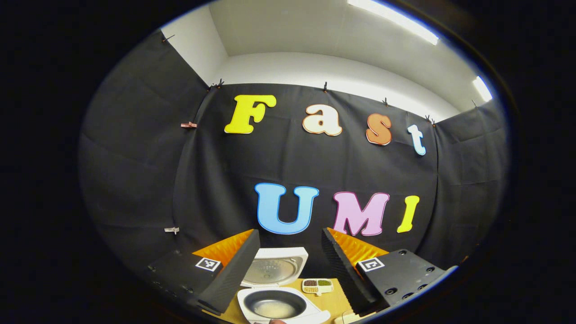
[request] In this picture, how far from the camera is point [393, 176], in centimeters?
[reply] around 72.6 cm
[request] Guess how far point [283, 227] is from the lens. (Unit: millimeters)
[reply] around 692 mm
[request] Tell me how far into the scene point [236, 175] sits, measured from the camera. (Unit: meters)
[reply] around 0.749 m
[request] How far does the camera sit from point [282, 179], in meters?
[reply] around 0.754 m
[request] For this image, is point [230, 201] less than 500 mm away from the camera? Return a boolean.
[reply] false
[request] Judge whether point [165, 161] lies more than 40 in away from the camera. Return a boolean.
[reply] false
